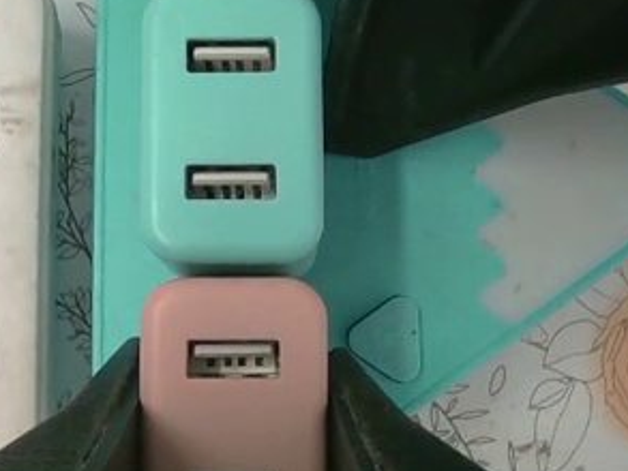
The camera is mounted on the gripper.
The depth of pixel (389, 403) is 11.3 centimeters.
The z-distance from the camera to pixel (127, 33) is 15.0 centimeters.
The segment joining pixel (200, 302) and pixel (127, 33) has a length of 6.0 centimeters.
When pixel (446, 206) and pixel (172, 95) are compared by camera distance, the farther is pixel (446, 206).
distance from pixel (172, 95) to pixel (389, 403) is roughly 5.1 centimeters
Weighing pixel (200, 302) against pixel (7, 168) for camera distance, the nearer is pixel (200, 302).
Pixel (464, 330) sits 16.1 centimeters from the camera.
